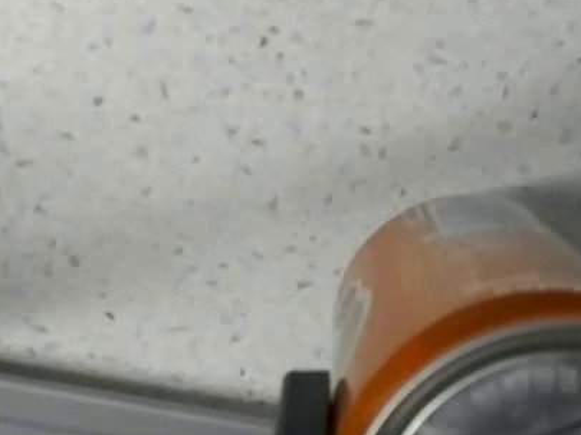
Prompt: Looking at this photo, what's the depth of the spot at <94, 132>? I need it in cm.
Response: Estimated at 26.0 cm.

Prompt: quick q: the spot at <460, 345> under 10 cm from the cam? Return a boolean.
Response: False

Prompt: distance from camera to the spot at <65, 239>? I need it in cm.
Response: Estimated at 26.8 cm.

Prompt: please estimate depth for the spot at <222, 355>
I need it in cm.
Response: Roughly 27.2 cm.

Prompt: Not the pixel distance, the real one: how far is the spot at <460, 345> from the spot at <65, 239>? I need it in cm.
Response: I'd say 16.1 cm.

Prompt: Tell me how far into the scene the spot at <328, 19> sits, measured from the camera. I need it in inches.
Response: Looks like 9.7 in.

